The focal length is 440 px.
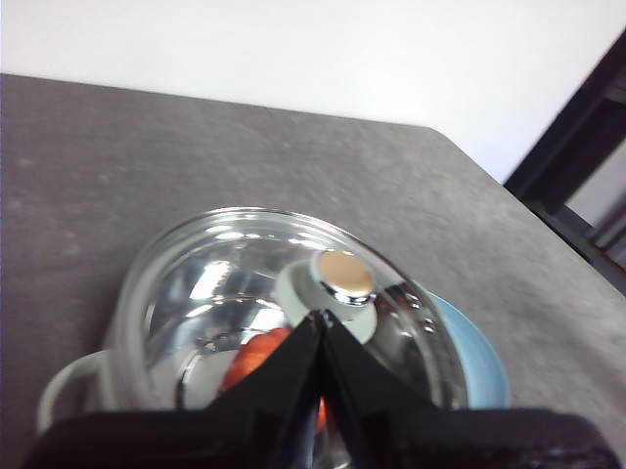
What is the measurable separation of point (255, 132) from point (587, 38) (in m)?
1.029

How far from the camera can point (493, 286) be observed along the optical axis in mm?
702

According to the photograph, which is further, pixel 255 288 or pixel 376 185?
pixel 376 185

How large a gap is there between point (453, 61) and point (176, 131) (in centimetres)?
68.3

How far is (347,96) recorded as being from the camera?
3.101ft

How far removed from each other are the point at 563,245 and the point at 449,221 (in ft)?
1.004

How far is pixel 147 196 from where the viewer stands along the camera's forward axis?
53.4cm

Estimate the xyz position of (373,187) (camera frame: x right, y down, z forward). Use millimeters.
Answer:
(94, -85, 788)

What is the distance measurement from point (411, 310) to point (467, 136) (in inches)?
40.78

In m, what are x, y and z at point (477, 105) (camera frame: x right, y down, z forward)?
(0.423, -0.350, 1.197)

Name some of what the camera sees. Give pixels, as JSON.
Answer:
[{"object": "clear glass lid", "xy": [245, 283]}]

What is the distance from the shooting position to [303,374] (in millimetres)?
94

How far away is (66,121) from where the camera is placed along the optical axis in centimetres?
57.8

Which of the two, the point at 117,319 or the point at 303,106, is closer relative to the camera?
the point at 117,319

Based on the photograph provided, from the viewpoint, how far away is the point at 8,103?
1.842 feet

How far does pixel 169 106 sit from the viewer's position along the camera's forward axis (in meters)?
0.712

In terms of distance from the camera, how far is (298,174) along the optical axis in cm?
71.7
